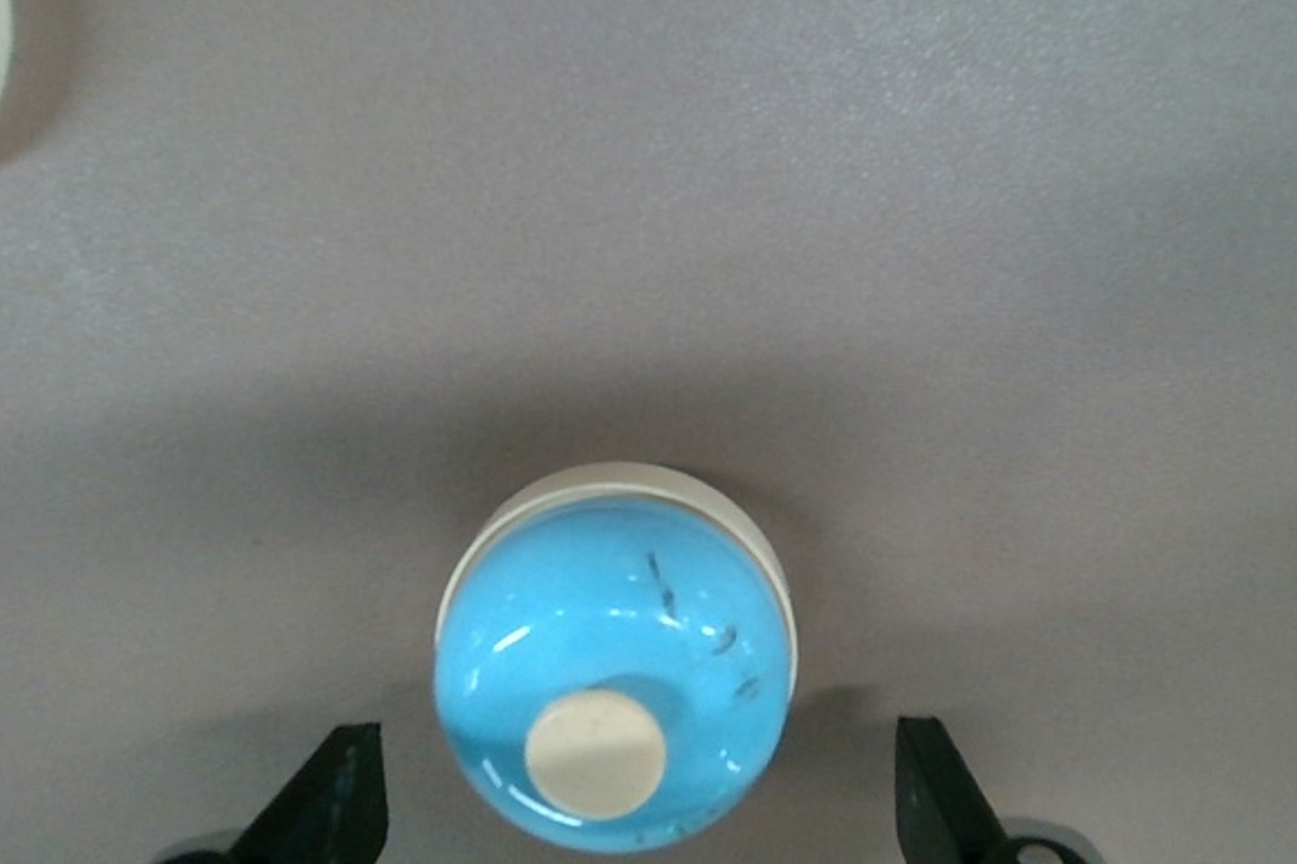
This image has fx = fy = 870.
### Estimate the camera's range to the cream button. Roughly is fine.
0.12 m.

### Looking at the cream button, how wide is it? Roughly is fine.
0.02 m.

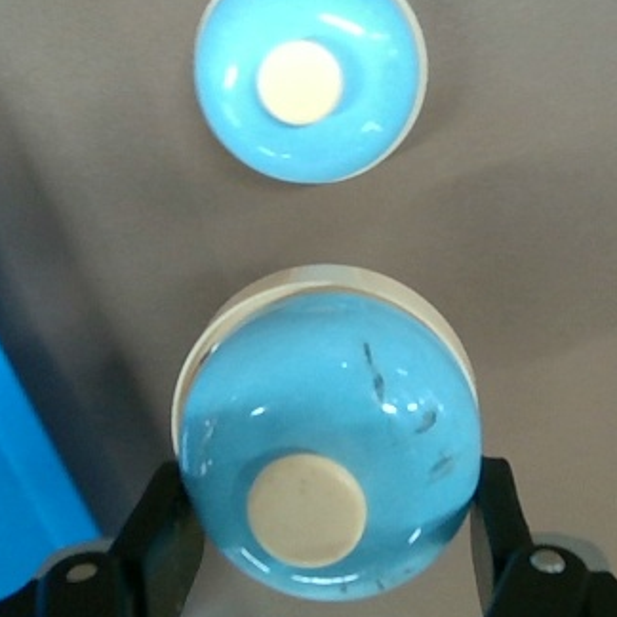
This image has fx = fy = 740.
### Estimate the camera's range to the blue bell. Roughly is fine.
0.12 m.

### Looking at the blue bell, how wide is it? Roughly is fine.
0.05 m.

